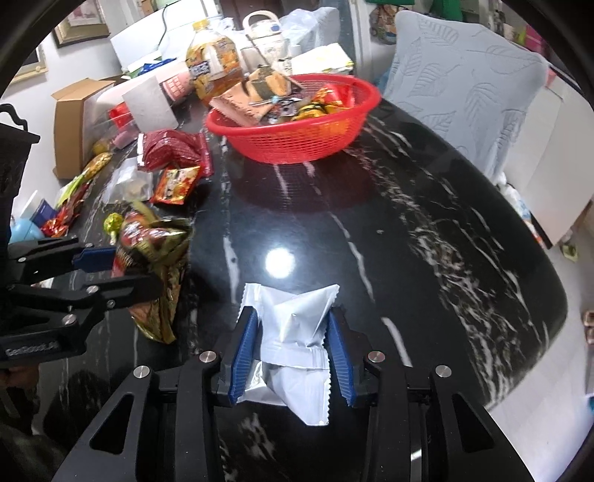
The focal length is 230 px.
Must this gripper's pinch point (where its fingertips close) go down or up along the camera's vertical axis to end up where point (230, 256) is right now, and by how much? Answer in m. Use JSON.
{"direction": "up", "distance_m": 0.034}

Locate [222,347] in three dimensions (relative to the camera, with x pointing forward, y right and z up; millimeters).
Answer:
(83, -28, -38)

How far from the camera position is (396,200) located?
0.167m

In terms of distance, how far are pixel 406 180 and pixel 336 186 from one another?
65 millimetres

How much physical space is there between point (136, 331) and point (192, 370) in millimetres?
118

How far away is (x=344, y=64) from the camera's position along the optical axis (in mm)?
334

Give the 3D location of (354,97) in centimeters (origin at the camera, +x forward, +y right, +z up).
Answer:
(20.6, 6.9, 17.4)

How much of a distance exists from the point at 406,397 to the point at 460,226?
147 millimetres

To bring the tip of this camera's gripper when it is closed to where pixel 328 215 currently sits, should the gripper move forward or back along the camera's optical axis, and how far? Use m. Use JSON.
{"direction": "forward", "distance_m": 0.040}

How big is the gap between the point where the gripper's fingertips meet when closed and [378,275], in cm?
5.8

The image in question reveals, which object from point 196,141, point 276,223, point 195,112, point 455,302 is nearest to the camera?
point 455,302

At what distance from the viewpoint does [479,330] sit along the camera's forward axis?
0.335 ft

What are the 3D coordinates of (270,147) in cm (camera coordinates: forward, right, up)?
(17.3, -1.8, 8.7)

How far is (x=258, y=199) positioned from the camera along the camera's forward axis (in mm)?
193

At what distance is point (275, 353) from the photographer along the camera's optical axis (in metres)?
0.100

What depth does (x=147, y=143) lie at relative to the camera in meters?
0.209

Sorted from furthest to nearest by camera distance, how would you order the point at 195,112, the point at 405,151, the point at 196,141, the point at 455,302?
the point at 195,112 > the point at 196,141 > the point at 405,151 > the point at 455,302

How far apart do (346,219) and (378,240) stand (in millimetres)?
29

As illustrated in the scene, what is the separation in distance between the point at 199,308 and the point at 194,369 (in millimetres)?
84

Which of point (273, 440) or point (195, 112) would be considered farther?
point (195, 112)

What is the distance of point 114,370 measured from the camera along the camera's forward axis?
0.415 feet

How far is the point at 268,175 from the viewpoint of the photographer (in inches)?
8.22

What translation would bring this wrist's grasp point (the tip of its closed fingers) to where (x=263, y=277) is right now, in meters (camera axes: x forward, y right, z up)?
(0.022, -0.021, 0.021)

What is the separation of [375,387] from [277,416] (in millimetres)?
69

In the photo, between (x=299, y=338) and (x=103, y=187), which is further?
(x=103, y=187)

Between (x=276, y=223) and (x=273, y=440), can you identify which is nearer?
(x=273, y=440)

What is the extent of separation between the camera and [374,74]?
142.9 centimetres
